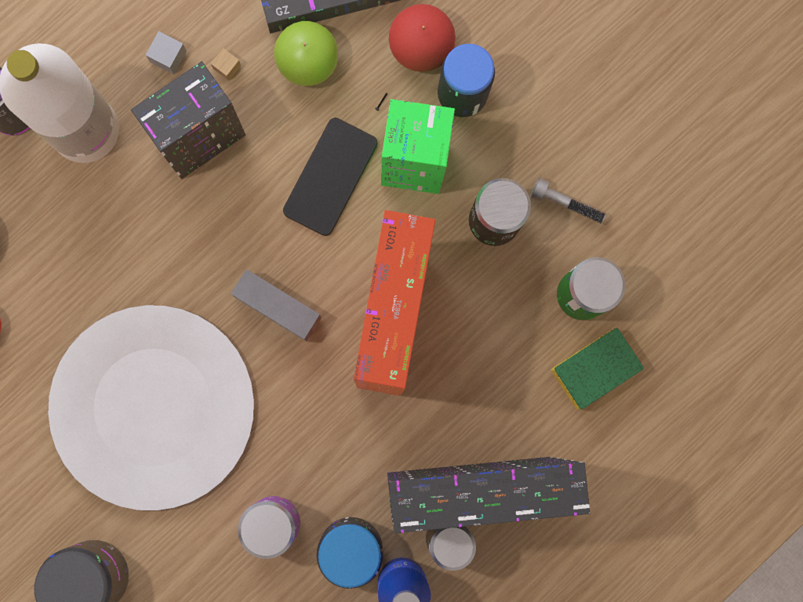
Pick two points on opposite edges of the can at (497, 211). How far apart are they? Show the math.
True span ≈ 6.3 cm
Endpoints: (475, 200), (523, 224)
Span in pixels = sqrt((523 - 475)^2 + (224 - 200)^2) = 54 px
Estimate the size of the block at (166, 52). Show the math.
True span ≈ 4.2 cm
Endpoints: (150, 44), (181, 60)
Span in pixels = sqrt((181 - 150)^2 + (60 - 44)^2) = 35 px
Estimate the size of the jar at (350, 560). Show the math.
True span ≈ 8.2 cm
Endpoints: (350, 517), (350, 588)
Span in pixels = 588 - 517 = 71 px
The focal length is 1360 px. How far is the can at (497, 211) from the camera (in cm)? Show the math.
Distance = focal length * true span / span in pixels = 1360 * 6.3 / 54 = 158.7 cm
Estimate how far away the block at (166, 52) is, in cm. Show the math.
Distance = focal length * true span / span in pixels = 1360 * 4.2 / 35 = 163.2 cm
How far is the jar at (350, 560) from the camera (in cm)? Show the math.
Distance = focal length * true span / span in pixels = 1360 * 8.2 / 71 = 157.1 cm
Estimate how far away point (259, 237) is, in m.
1.720
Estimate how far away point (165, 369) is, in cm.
169.8
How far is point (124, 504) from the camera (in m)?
1.671
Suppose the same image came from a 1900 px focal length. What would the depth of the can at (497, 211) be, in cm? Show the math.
Distance = focal length * true span / span in pixels = 1900 * 6.3 / 54 = 221.7 cm
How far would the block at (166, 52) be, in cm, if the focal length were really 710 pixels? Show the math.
Distance = focal length * true span / span in pixels = 710 * 4.2 / 35 = 85.2 cm
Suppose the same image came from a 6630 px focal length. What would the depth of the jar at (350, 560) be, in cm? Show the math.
Distance = focal length * true span / span in pixels = 6630 * 8.2 / 71 = 765.7 cm
